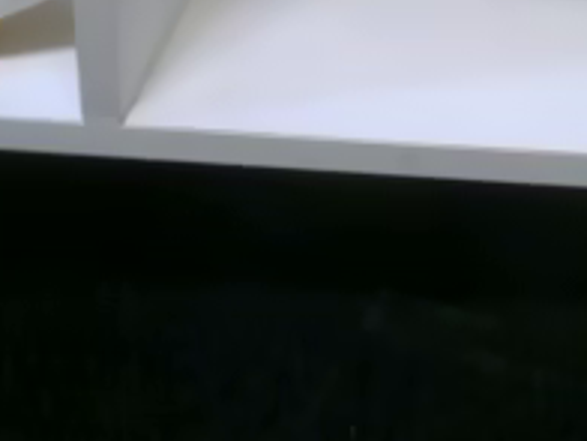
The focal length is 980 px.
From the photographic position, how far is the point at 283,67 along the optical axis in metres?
0.348

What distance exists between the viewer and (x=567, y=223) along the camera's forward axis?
426 millimetres

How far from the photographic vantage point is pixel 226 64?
34.9cm

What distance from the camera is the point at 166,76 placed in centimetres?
33.9

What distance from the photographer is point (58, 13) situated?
1.227ft

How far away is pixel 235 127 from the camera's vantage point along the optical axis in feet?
1.015

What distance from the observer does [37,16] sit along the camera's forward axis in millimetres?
371

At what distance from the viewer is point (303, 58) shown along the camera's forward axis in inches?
14.05

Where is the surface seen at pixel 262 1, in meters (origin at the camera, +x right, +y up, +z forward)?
(-0.013, 0.091, 0.400)

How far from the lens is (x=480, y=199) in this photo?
0.436 meters

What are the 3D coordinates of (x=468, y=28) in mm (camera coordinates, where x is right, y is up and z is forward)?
(70, 77, 385)

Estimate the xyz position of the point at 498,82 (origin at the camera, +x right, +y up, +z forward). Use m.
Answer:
(0.074, 0.050, 0.345)
